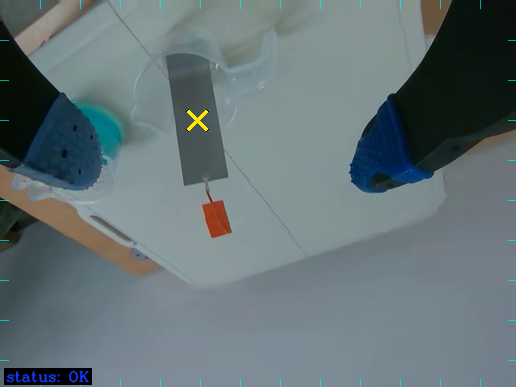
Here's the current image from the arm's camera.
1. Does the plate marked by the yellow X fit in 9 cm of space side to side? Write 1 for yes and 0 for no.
1
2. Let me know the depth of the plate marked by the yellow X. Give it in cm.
32.4 cm
